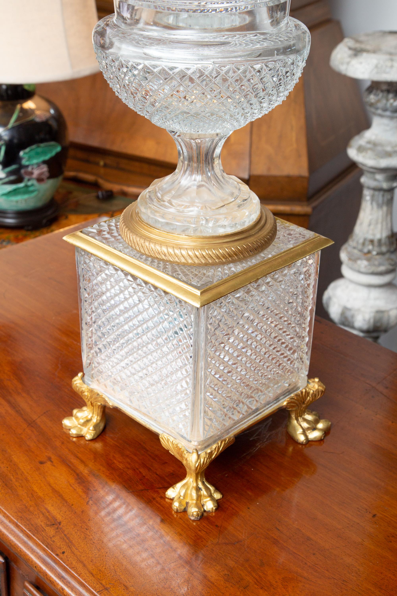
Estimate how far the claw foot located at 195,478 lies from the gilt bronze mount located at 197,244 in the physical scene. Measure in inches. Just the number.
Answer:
7.5
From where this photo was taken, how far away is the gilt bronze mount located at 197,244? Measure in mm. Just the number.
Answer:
772
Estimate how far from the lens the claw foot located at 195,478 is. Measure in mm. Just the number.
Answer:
803
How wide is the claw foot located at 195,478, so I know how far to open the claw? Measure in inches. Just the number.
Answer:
2.2
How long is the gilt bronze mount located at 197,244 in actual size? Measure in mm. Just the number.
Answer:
116
